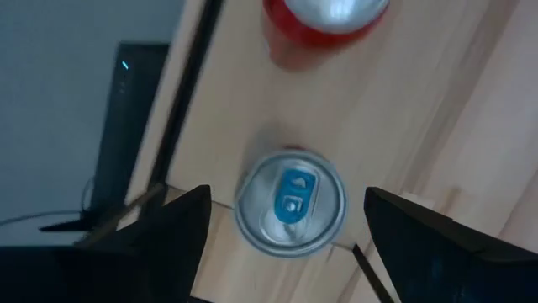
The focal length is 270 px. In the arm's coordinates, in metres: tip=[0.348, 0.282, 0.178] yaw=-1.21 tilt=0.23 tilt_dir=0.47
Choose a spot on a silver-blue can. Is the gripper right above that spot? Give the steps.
Silver-blue can: at (292, 199)
Where the gripper would land: (294, 194)
Gap right in the picture ≈ -0.002 m
Gap up in the picture ≈ -0.002 m
Picture right, in the arm's axes = (cos(yaw), sin(yaw)) = (cos(-1.21), sin(-1.21)) = (0.353, -0.936)
Picture up, in the arm's axes = (-sin(yaw), cos(yaw)) = (0.936, 0.353)
Move = gap right * picture right + gap up * picture up = -0.002 * (0.353, -0.936) + (-0.002) * (0.936, 0.353) = (-0.003, 0.001) m
Goal = tip + move = (0.348, 0.282) + (-0.003, 0.001) = (0.345, 0.283) m
Distance to move = sqrt((-0.003)^2 + 0.001^2) = 0.003 m
Lined up (within 0.02 m)? 0.003 < 0.02, so yes
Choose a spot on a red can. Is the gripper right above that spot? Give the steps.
Red can: at (311, 26)
Where the gripper would land: (294, 194)
Gap right in the picture ≈ 0.008 m
Gap up in the picture ≈ 0.074 m
Picture right, in the arm's axes = (cos(yaw), sin(yaw)) = (cos(-1.21), sin(-1.21)) = (0.353, -0.936)
Picture up, in the arm's axes = (-sin(yaw), cos(yaw)) = (0.936, 0.353)
Move = gap right * picture right + gap up * picture up = 0.008 * (0.353, -0.936) + 0.074 * (0.936, 0.353) = (0.072, 0.019) m
Goal = tip + move = (0.348, 0.282) + (0.072, 0.019) = (0.420, 0.301) m
Distance to move = sqrt(0.072^2 + 0.019^2) = 0.074 m
Lined up (within 0.02 m)? 0.074 >= 0.02, so no
